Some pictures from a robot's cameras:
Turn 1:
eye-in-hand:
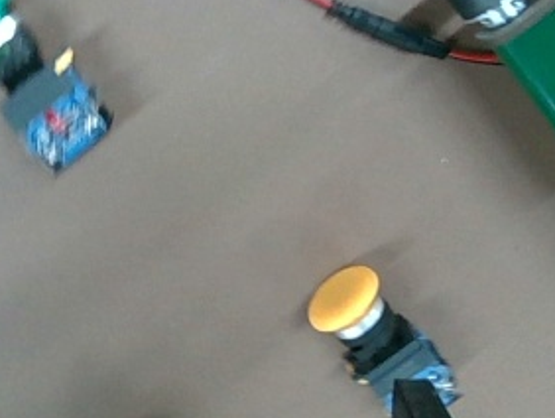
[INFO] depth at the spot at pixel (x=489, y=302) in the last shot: 40.5 centimeters
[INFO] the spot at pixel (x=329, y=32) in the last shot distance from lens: 35.3 centimeters
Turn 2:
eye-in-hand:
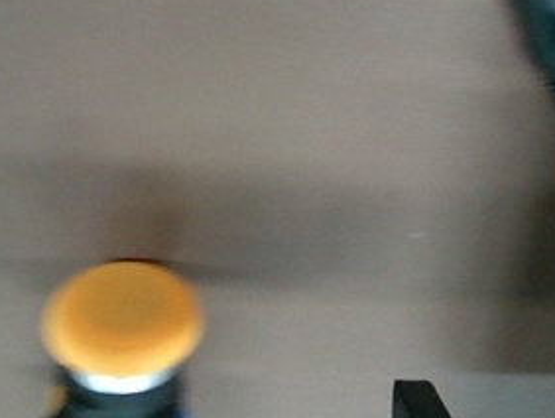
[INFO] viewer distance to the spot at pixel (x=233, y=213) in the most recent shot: 20.8 centimeters
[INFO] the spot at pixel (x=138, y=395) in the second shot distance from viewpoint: 20.6 centimeters
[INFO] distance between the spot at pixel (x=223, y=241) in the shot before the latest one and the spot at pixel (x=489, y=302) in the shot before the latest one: 13.9 centimeters
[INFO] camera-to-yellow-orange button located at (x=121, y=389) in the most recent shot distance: 20.0 centimeters
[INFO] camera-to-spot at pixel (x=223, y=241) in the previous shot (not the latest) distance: 38.1 centimeters
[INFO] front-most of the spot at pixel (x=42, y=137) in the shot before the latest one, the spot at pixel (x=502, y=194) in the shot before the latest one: the spot at pixel (x=42, y=137) in the shot before the latest one
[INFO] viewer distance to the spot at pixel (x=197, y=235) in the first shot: 37.9 centimeters
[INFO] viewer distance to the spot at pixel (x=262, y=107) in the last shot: 19.1 centimeters
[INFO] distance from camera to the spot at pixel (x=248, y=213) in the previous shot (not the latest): 37.8 centimeters
